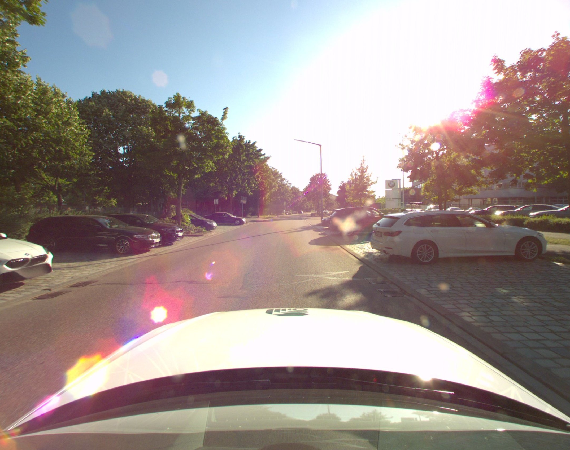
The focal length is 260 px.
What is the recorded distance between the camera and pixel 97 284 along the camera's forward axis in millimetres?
6147

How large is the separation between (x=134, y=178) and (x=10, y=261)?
2276 centimetres

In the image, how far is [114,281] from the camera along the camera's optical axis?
638 cm

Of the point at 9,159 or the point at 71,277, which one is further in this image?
the point at 9,159

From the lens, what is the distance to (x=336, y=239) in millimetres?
13512

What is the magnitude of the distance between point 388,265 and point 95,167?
2261 centimetres

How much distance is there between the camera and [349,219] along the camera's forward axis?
1487 centimetres

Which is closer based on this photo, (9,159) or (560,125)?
(560,125)

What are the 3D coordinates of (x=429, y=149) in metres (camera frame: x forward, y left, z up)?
(18.29, -10.37, 5.36)

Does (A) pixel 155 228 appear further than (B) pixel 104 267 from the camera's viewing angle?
Yes

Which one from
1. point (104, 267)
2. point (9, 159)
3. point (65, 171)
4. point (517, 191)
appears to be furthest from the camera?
point (517, 191)

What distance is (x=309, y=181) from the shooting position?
205ft

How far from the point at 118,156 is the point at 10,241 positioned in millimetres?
23542

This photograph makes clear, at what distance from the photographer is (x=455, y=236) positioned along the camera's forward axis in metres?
7.10

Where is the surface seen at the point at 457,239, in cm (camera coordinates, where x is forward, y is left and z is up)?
(709, -472, -38)

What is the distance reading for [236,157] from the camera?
29.0 m

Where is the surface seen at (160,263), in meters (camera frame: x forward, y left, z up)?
(8.35, 4.03, -1.23)

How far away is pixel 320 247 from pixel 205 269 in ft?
16.3

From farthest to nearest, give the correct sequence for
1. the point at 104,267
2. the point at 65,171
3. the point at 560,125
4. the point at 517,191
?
the point at 517,191 > the point at 65,171 > the point at 560,125 > the point at 104,267

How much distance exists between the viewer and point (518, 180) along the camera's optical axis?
11234 mm

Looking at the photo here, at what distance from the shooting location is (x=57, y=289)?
5.91 m

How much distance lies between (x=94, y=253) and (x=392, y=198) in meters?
36.9

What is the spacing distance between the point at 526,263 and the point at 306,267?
572 cm
